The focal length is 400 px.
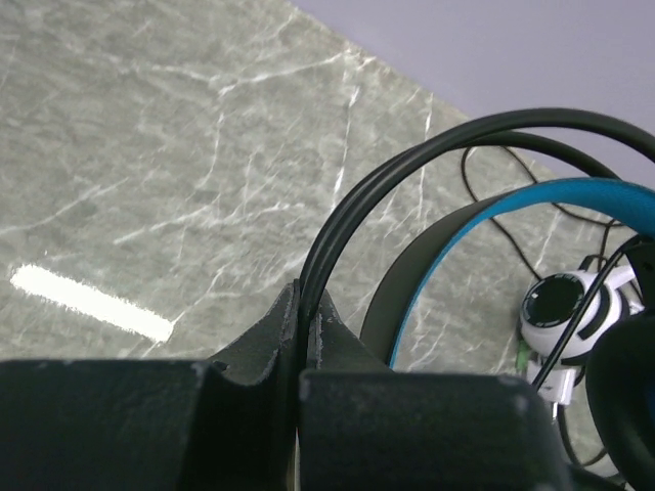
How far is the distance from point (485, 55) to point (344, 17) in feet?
0.547

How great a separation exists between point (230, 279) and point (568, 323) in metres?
0.310

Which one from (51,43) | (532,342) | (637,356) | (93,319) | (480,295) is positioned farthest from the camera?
(480,295)

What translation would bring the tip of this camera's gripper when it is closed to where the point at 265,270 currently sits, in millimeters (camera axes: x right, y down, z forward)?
(-48, 3, 211)

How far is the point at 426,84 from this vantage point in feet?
1.650

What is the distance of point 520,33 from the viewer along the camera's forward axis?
0.411m

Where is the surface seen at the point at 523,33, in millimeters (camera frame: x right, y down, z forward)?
(204, -222, 410)

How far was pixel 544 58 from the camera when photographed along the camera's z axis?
42.6 centimetres

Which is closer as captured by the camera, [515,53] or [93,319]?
[93,319]

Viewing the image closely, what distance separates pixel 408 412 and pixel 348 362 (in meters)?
0.050

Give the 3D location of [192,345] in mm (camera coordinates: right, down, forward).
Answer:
(-107, 78, 320)

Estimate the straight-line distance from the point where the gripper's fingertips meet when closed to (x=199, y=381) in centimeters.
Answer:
11.4

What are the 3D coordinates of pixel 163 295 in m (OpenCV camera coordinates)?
(-0.131, 0.038, 0.322)

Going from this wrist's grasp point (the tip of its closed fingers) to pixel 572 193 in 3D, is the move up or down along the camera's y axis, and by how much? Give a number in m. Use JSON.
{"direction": "up", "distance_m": 0.038}

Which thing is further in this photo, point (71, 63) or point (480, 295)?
point (480, 295)

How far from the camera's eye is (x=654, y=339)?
16.2 centimetres

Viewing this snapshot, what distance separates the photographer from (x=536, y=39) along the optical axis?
41.2 centimetres

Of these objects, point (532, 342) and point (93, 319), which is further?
point (532, 342)

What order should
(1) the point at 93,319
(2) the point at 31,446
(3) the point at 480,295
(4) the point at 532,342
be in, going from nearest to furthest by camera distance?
(2) the point at 31,446 < (1) the point at 93,319 < (4) the point at 532,342 < (3) the point at 480,295

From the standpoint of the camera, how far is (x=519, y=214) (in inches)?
19.84

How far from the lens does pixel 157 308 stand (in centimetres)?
31.7

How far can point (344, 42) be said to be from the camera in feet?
1.561

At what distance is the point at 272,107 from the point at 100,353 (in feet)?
0.903

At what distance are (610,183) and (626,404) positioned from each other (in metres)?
0.105

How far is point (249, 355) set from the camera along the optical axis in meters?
0.083

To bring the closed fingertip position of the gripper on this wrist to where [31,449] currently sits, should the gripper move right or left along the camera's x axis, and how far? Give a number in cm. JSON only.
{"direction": "left", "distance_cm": 1.6}

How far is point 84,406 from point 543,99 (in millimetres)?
550
